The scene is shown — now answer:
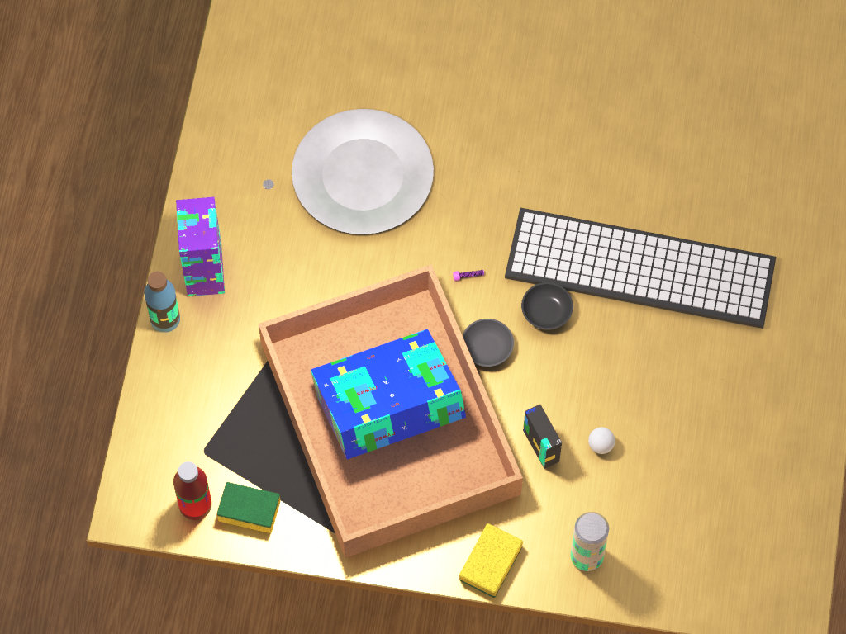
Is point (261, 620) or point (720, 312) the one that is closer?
point (720, 312)

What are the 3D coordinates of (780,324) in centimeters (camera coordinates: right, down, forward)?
(58.8, 1.3, 428.6)

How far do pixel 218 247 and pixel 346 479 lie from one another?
427 mm

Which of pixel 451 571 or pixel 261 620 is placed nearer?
pixel 451 571

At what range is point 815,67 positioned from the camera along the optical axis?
449.1 centimetres

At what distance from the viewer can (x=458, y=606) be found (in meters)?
4.920

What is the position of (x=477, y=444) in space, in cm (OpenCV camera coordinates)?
(8.9, 20.6, 419.3)

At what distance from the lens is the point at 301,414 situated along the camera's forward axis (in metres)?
4.215

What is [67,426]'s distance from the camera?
507.3 centimetres

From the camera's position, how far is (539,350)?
13.997 feet

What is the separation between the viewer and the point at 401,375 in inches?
163.25

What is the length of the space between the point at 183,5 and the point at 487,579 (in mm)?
1860

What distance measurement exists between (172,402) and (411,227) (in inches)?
19.73

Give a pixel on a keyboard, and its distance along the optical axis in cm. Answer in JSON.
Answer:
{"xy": [641, 267], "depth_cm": 431.1}

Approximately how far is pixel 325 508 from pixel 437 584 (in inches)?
8.54

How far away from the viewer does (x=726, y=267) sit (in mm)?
4311

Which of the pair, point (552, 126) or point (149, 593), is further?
point (149, 593)

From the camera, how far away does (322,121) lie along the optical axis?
4426 mm

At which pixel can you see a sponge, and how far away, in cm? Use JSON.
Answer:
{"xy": [249, 507], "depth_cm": 411.6}
